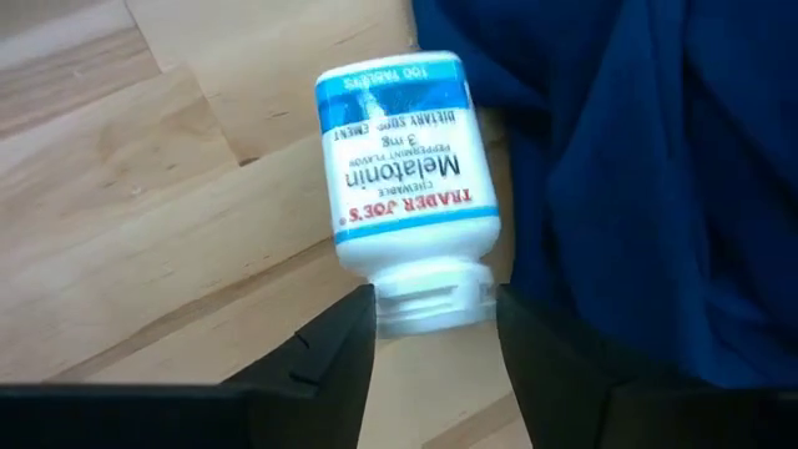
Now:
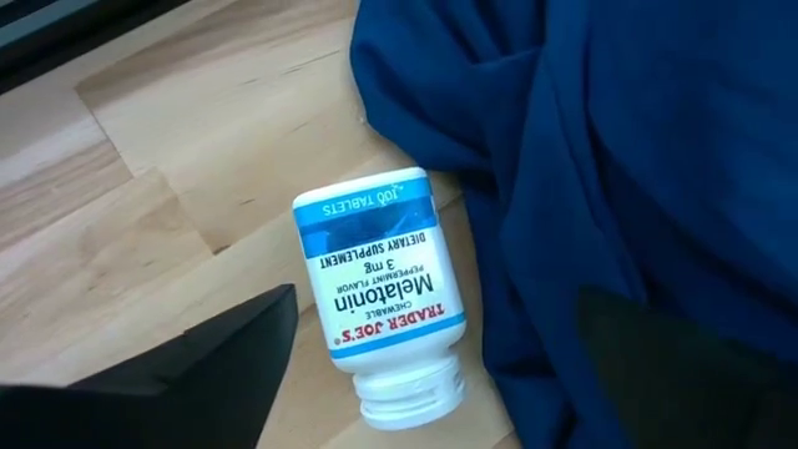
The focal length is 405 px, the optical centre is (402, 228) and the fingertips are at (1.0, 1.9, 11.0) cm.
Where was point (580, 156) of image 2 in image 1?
[667, 89]
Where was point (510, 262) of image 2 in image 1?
[555, 205]
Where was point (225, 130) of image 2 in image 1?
[264, 32]
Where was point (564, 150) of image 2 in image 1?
[650, 80]
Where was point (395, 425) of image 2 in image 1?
[409, 328]
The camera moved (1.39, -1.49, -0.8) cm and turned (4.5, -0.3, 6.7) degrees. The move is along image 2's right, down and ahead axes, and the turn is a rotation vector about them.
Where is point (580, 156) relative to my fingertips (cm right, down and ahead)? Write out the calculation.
Match in image 1: (667, 89)
Lens distortion: small
Corrected for the turn = (667, 89) rotated by (-4.5, 0.3, -6.7) degrees = (647, 94)
Parallax in x = 647 - 580 = 67 px
Pixels from centre = 647 - 402 = 245 px
Depth = (focal length * move right - pixels from centre * move ahead) / parallax = (405 * 1.39 - 245 * (-0.8)) / 67 = (562.95 - (-196)) / 67 = 758.95 / 67 = 11.3 cm
Right of the camera = (x - centre x) * depth / focal length = (580 - 402) * 11.3 / 405 = 5.0 cm
Down from the camera = (y - centre y) * depth / focal length = (156 - 228) * 11.3 / 405 = -2.0 cm
From the fingertips = (right, down, depth) - fingertips = (5.0, -2.0, 11.3) - (1.0, 1.9, 11.0) = (4.0, -3.9, 0.3) cm
Between the fingers? no
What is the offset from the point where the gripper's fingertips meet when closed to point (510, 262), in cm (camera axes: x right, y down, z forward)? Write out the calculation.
Match in image 1: (555, 205)
Lens distortion: small
Corrected for the turn = (555, 205) rotated by (-4.5, 0.3, -6.7) degrees = (555, 219)
Parallax in x = 555 - 510 = 45 px
Pixels from centre = 555 - 402 = 153 px
Depth = (focal length * move right - pixels from centre * move ahead) / parallax = (405 * 1.39 - 153 * (-0.8)) / 45 = (562.95 - (-122.4)) / 45 = 685.35 / 45 = 15.2 cm
Right of the camera = (x - centre x) * depth / focal length = (510 - 402) * 15.2 / 405 = 4.1 cm
Down from the camera = (y - centre y) * depth / focal length = (262 - 228) * 15.2 / 405 = 1.3 cm
From the fingertips = (right, down, depth) - fingertips = (4.1, 1.3, 15.2) - (1.0, 1.9, 11.0) = (3.1, -0.6, 4.2) cm
Between the fingers? no
